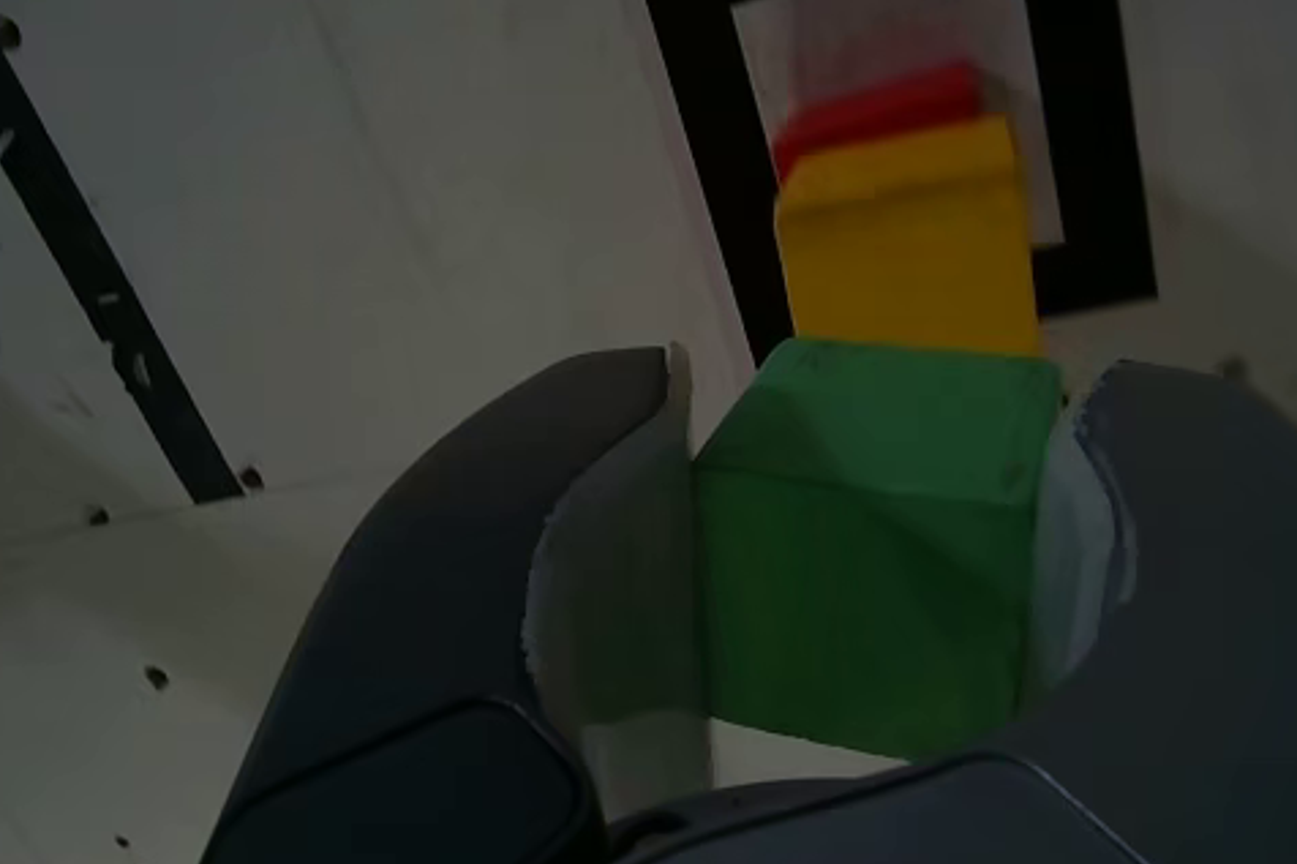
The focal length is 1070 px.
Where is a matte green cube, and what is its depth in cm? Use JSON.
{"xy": [867, 486], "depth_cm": 10.2}
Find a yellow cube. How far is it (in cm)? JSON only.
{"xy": [903, 230], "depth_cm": 18.8}
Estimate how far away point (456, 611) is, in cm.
7.9
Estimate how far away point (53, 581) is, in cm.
36.6
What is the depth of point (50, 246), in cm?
30.3
